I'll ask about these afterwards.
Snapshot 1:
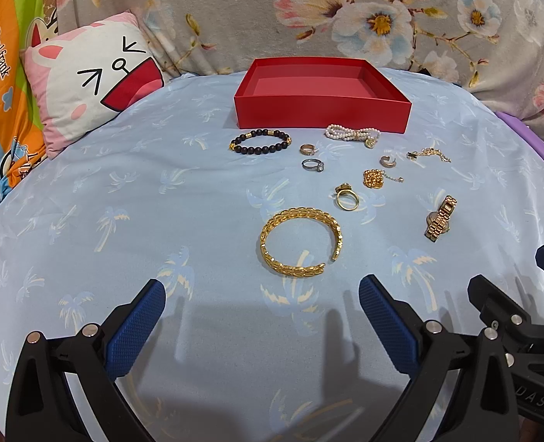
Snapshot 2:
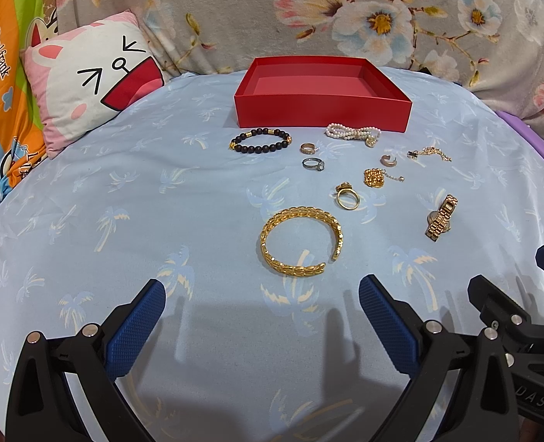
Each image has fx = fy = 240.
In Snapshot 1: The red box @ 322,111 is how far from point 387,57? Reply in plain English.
~42.2 cm
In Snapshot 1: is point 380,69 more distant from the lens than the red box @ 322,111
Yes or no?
Yes.
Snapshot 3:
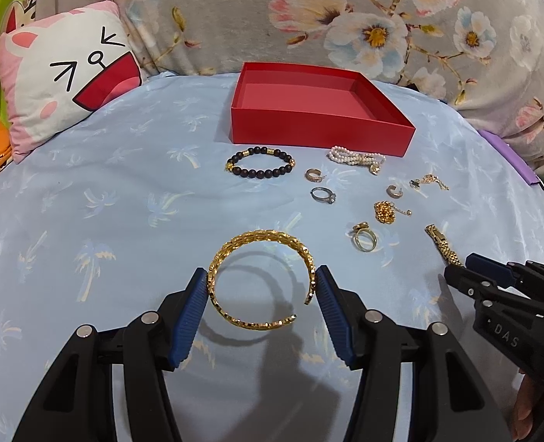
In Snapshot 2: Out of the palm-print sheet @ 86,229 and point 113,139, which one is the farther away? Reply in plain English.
Looks like point 113,139.
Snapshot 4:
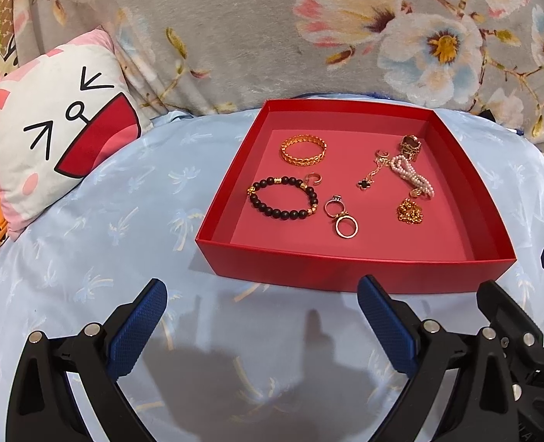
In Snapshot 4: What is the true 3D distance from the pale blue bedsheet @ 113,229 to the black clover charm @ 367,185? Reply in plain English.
About 28.7 cm apart.
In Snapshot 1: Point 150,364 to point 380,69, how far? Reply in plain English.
It's about 67.9 cm.
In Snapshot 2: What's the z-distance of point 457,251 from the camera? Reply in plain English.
It's 14.9 cm away.
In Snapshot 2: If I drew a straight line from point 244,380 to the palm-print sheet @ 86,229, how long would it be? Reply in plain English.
20.4 cm
